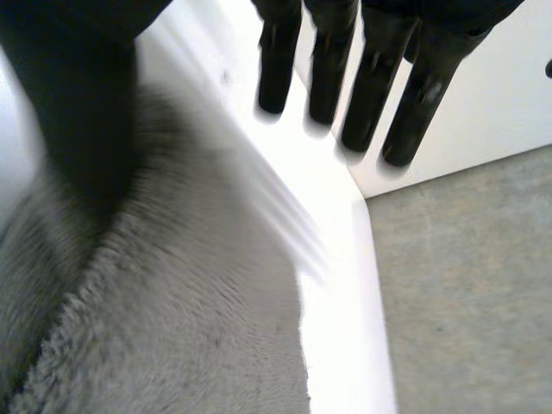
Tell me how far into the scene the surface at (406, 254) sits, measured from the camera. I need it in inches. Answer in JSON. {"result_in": 30.0}
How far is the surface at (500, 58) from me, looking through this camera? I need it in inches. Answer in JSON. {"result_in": 23.2}
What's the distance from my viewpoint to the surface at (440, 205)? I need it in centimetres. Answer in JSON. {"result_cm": 79.0}
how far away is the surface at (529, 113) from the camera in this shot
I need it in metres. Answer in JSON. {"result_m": 0.677}
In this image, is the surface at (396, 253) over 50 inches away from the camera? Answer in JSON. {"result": false}
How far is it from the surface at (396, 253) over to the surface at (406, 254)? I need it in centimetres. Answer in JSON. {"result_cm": 2.4}
